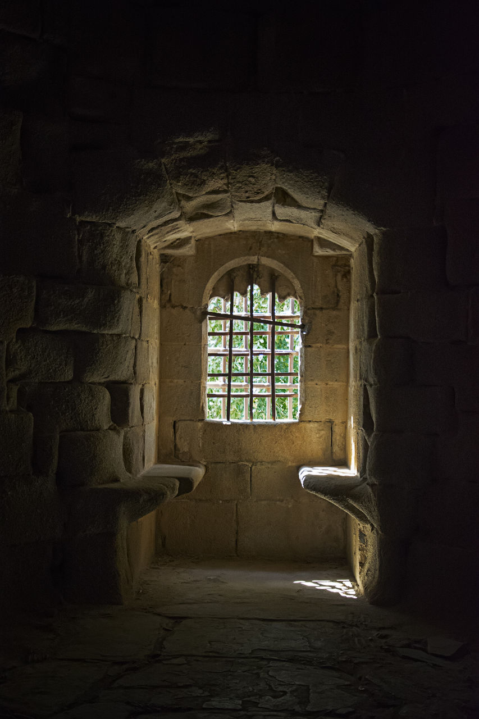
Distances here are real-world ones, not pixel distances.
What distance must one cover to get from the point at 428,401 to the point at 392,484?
52 cm

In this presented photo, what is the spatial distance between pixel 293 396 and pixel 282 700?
10.2ft

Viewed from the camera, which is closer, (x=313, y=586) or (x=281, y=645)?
(x=281, y=645)

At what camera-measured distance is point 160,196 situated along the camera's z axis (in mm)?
3758

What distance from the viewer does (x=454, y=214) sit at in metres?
3.54

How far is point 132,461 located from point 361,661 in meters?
1.91

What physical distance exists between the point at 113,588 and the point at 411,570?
1724mm

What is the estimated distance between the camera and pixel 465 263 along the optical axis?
3.52m

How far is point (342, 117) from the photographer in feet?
11.8

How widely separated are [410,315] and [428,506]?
3.56 ft

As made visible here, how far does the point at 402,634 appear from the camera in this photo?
3338mm

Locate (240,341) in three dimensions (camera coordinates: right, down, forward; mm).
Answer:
(11, -175, 6348)

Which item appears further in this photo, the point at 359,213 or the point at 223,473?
the point at 223,473

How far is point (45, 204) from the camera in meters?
3.60

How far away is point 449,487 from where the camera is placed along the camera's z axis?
356 cm

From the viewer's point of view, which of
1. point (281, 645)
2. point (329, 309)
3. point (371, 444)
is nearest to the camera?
point (281, 645)

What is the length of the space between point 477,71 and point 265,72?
1.16 metres

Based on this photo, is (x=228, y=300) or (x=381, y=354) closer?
(x=381, y=354)

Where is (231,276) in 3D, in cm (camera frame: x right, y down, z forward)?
(-7, -71, 549)

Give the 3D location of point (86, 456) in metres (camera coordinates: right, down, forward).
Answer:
(-0.88, 0.56, 3.71)

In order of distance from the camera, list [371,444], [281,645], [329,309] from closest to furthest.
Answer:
[281,645], [371,444], [329,309]

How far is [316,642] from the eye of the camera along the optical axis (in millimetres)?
3266

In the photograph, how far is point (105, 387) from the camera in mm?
3910
